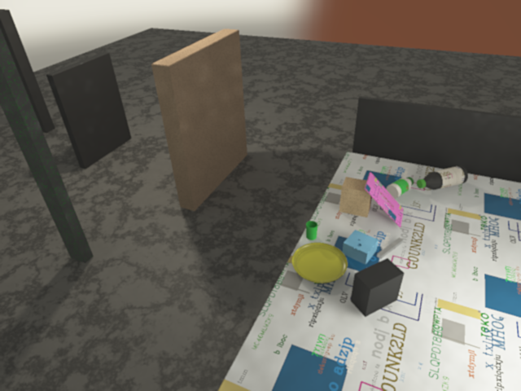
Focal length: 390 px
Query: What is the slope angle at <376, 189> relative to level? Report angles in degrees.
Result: 44
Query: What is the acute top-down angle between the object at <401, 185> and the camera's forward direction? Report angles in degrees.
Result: 53
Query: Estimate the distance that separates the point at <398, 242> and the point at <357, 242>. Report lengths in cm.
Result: 13.0
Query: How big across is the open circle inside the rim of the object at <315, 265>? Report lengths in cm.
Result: 14.5
